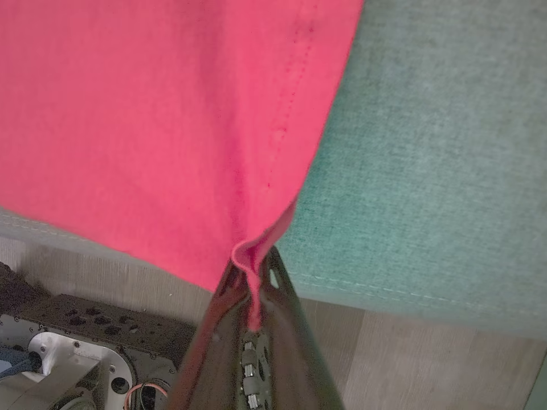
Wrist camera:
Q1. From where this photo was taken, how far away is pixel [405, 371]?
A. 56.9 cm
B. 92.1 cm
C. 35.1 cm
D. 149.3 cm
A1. A.

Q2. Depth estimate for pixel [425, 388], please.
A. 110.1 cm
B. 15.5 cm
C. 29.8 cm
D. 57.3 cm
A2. D.

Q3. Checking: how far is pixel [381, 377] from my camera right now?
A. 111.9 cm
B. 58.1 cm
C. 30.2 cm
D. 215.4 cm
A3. B.

